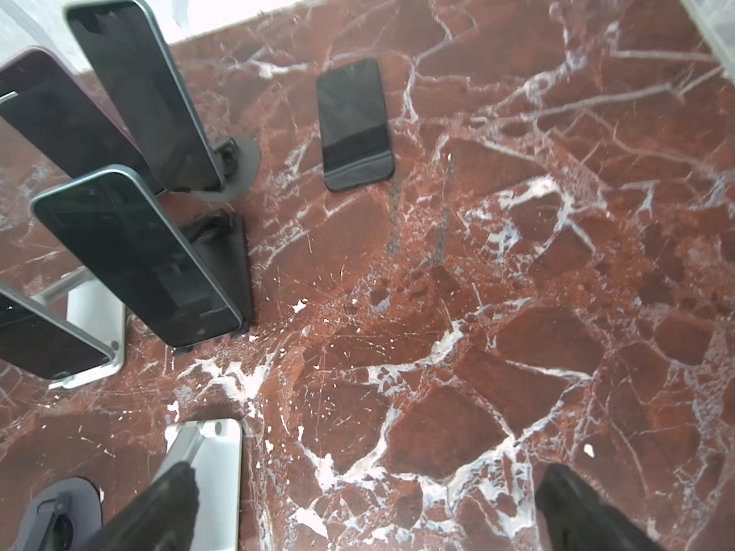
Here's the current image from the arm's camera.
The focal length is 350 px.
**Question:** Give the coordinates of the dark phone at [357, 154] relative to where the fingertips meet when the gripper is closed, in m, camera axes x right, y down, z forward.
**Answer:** [-0.005, -0.169, 0.261]

